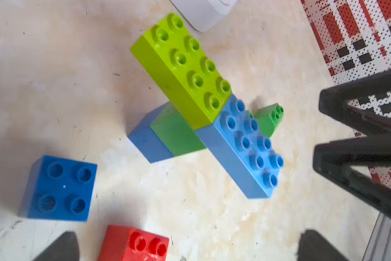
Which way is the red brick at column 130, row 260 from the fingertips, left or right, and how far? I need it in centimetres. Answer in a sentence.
Laterally, the red brick at column 130, row 260 lies away from the gripper tips by 3.5 cm left.
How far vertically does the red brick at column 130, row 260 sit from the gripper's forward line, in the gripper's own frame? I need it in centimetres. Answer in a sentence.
In the eye-in-hand camera, the up/down gap between the gripper's aim and the red brick at column 130, row 260 is 6.7 cm down.
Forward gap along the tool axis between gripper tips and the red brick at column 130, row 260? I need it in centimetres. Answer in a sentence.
Projected onto the approach axis, the distance from the fingertips to the red brick at column 130, row 260 comes to 3.8 cm.
